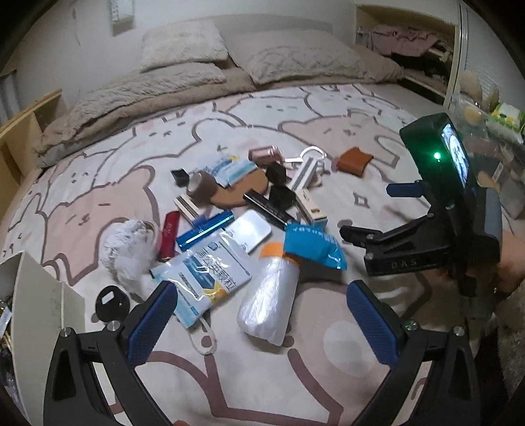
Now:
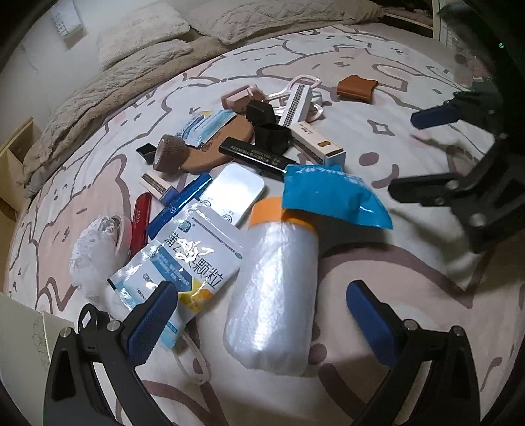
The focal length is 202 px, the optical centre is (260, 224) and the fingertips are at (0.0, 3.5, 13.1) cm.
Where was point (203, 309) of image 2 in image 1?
[217, 303]
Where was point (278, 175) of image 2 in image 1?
[281, 225]
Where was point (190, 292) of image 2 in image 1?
[212, 289]
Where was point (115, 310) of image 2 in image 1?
[149, 293]
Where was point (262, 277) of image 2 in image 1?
[267, 284]
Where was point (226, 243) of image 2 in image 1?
[240, 263]
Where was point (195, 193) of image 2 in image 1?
[220, 224]
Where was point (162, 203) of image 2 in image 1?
[191, 223]
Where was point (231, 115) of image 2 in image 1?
[253, 167]
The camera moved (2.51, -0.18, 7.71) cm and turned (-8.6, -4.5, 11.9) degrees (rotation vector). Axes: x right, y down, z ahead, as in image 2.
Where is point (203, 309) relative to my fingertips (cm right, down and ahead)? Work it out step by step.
Same point in image 1: (217, 303)
Lens distortion: small
Corrected for the turn = (217, 303) rotated by (8.6, 4.5, -11.9) degrees = (248, 274)
Disparity in x = 248 - 203 = 45 px
Pixels from centre = 248 - 260 = -12 px
Depth = (focal length · move right - pixels from centre · move ahead) / disparity = (202 · 2.51 - (-12) · 7.71) / 45 = (507.02 - (-92.52)) / 45 = 599.54 / 45 = 13.3 cm
Right of the camera ≈ -4.1 cm
Down from the camera ≈ 6.1 cm
From the fingertips = (right, down, depth) - fingertips = (-4.1, 6.1, 13.3) - (0.0, 3.5, 13.1) = (-4.1, 2.6, 0.2) cm
Between the fingers? no
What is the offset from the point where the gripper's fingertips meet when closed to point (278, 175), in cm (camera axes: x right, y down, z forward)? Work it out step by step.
Same point in image 1: (281, 225)
Lens distortion: small
Corrected for the turn = (281, 225) rotated by (8.6, 4.5, -11.9) degrees = (294, 188)
Disparity in x = 294 - 278 = 16 px
Pixels from centre = 294 - 260 = 34 px
Depth = (focal length · move right - pixels from centre · move ahead) / disparity = (202 · 2.51 - 34 · 7.71) / 16 = (507.02 - 262.14) / 16 = 244.88 / 16 = 15.3 cm
Right of the camera ≈ 1.4 cm
Down from the camera ≈ -3.9 cm
From the fingertips = (right, down, depth) - fingertips = (1.4, -3.9, 15.3) - (0.0, 3.5, 13.1) = (1.4, -7.4, 2.2) cm
Between the fingers? no
